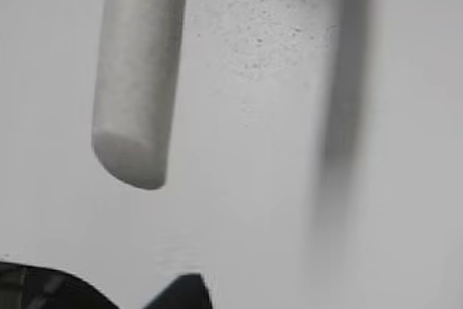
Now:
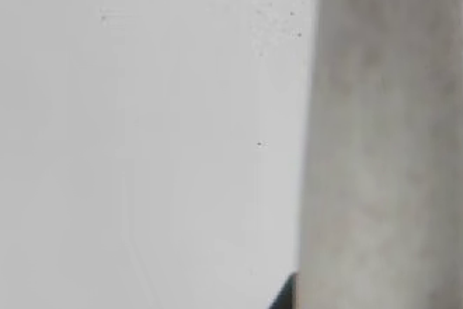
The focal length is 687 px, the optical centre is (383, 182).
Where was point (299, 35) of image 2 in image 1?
[196, 24]
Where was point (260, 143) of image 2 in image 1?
hidden
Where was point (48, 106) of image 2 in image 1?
[10, 63]
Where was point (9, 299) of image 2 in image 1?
out of view
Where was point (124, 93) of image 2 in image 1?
[66, 57]
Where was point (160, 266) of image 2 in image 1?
[66, 200]
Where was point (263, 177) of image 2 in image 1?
hidden
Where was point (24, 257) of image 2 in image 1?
out of view
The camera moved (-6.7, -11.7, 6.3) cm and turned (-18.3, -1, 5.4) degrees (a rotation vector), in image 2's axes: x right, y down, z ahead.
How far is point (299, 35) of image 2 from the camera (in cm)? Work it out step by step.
In image 1: (196, 24)
Lens distortion: small
Without the rotation = (196, 24) rotated by (18.3, 1, -5.4) degrees = (158, -211)
Parallax in y = -211 - 35 = -246 px
Pixels from centre = -211 - 182 = -393 px
Depth = (focal length * move down - pixels from centre * move ahead) / parallax = (687 * (-11.7) - (-393) * 6.3) / (-246) = (-8037.9 - (-2475.9)) / (-246) = -5562 / (-246) = 22.6 cm
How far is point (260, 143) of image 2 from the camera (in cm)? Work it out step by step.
In image 1: hidden, so can't triangulate
Depth ≈ 24.3 cm
